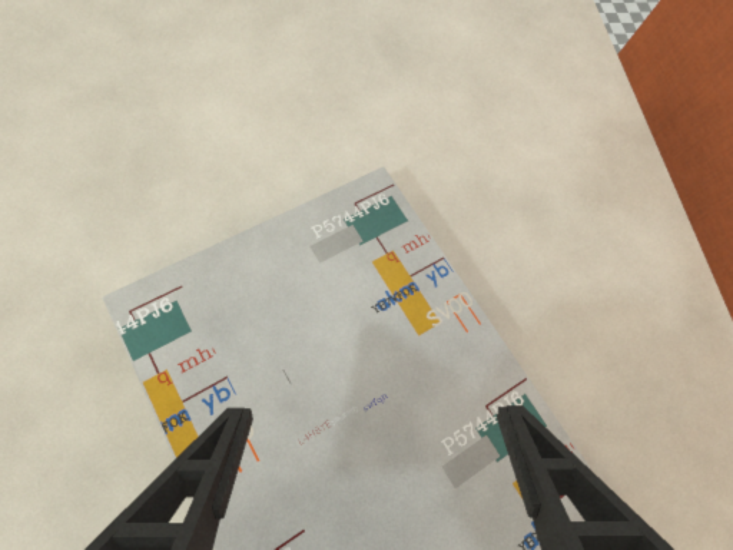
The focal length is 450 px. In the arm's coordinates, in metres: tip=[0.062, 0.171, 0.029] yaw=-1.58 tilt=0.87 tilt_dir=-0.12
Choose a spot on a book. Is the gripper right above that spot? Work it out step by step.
Book: pixel (340, 380)
Where the gripper would land if lowered straight down: (352, 422)
Gap right in the picture ≈ -0.005 m
Gap up in the picture ≈ 0.017 m
Picture right, in the arm's axes = (cos(yaw), sin(yaw)) = (cos(-1.58), sin(-1.58)) = (-0.009, -1.000)
Picture up, in the arm's axes = (-sin(yaw), cos(yaw)) = (1.000, -0.009)
Move = gap right × picture right + gap up × picture up = -0.005 × (-0.009, -1.000) + 0.017 × (1.000, -0.009) = (0.017, 0.005) m
Goal = tip + move = (0.062, 0.171) + (0.017, 0.005) = (0.079, 0.176) m
Length of the move = √(0.017² + 0.005²) = 0.018 m
Lined up (within 0.02 m)? 0.018 < 0.02, so yes
